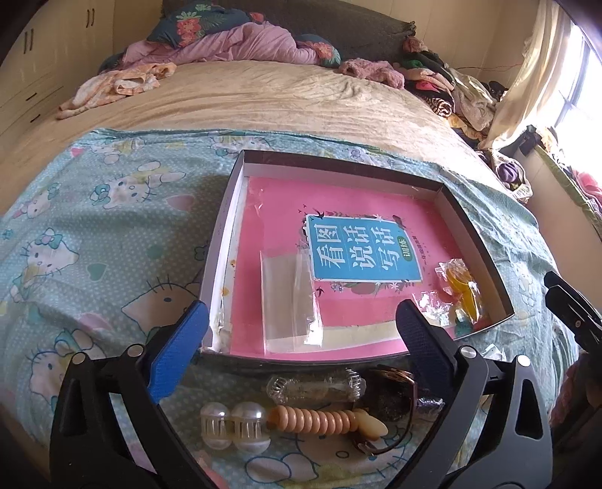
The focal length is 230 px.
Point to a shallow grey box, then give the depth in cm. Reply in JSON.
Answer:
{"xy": [220, 241], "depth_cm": 17.7}

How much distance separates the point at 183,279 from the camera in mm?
178

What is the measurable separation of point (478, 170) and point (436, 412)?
2.233ft

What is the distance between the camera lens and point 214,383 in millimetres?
127

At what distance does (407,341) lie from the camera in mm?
93

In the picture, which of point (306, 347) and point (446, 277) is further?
point (446, 277)

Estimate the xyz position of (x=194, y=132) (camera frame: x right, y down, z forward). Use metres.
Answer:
(-0.181, -0.183, 0.335)

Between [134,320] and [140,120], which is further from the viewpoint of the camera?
[140,120]

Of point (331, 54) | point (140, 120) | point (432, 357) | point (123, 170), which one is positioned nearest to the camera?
point (432, 357)

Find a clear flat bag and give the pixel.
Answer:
(292, 301)

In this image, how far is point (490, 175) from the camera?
53.7cm

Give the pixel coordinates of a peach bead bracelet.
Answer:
[324,418]

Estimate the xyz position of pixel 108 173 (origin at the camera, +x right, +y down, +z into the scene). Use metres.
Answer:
(-0.275, -0.095, 0.238)

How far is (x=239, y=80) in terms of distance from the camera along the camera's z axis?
2.082ft

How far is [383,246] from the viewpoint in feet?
0.772

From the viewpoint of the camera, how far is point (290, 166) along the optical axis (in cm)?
27.3

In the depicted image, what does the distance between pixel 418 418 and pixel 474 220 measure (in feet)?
1.127

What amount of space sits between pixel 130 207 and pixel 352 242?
0.238 m

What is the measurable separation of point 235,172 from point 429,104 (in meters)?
1.567

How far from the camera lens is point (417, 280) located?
21.7 cm
